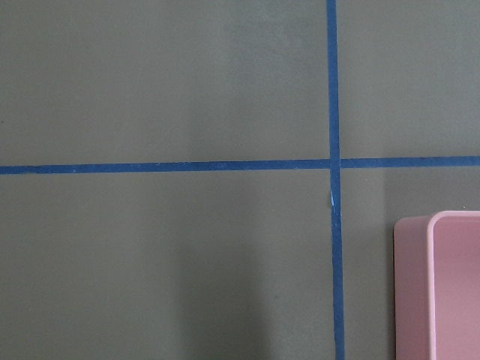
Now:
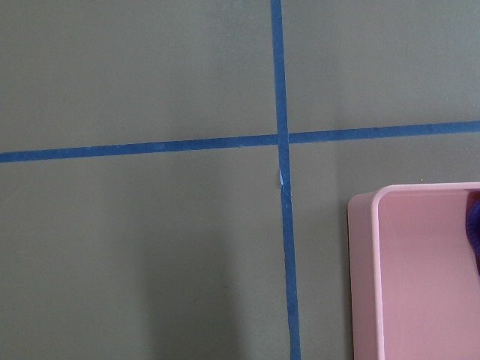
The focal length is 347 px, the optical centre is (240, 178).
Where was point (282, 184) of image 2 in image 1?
[333, 204]
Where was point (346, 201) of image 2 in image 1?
[392, 223]
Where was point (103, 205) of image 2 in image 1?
[168, 217]
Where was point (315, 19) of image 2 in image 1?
[368, 57]
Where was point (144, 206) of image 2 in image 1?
[205, 219]
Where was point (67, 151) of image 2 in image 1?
[138, 166]
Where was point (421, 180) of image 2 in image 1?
[463, 207]
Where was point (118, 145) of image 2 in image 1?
[184, 163]
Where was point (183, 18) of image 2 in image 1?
[248, 52]
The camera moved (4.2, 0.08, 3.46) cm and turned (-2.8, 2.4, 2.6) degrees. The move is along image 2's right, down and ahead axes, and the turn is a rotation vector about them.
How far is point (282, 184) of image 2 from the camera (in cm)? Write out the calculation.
Match in image 1: (333, 204)
Lens distortion: small
Corrected for the turn = (333, 204) rotated by (2.8, -2.4, -2.6) degrees = (318, 183)
Parallax in x = 318 - 282 = 36 px
Pixels from centre = 318 - 240 = 78 px
Depth = (focal length * move right - pixels from centre * move ahead) / parallax = (347 * 4.2 - 78 * 3.46) / 36 = (1457.4 - 269.88) / 36 = 1187.52 / 36 = 33.0 cm
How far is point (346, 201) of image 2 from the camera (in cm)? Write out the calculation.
Match in image 1: (392, 223)
Lens distortion: small
Corrected for the turn = (392, 223) rotated by (2.8, -2.4, -2.6) degrees = (376, 199)
Parallax in x = 376 - 346 = 30 px
Pixels from centre = 376 - 240 = 136 px
Depth = (focal length * move right - pixels from centre * move ahead) / parallax = (347 * 4.2 - 136 * 3.46) / 30 = (1457.4 - 470.56) / 30 = 986.84 / 30 = 32.9 cm
